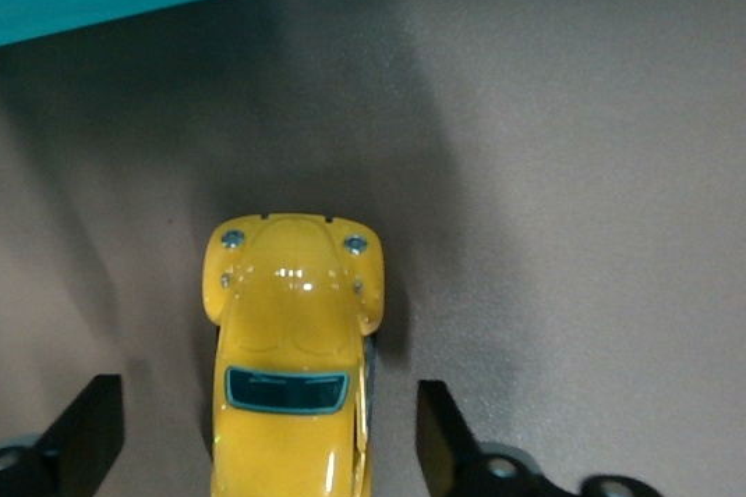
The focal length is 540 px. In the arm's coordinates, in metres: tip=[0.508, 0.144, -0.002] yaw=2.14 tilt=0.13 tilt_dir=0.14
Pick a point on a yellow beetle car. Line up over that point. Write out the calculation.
Yellow beetle car: pixel (292, 280)
Spot straight below the gripper: (270, 413)
Offset right in the picture ≈ 0.008 m
Offset up in the picture ≈ 0.048 m
Picture right, in the arm's axes = (cos(yaw), sin(yaw)) = (cos(2.14), sin(2.14)) = (-0.539, 0.842)
Picture up, in the arm's axes = (-sin(yaw), cos(yaw)) = (-0.842, -0.539)
Move = offset right × picture right + offset up × picture up = 0.008 × (-0.539, 0.842) + 0.048 × (-0.842, -0.539) = (-0.045, -0.019) m
Goal = tip + move = (0.508, 0.144) + (-0.045, -0.019) = (0.463, 0.125) m
Distance to move = √((-0.045)² + (-0.019)²) = 0.049 m
Lined up to begin with (within 0.02 m)? 0.049 ≥ 0.02, so no
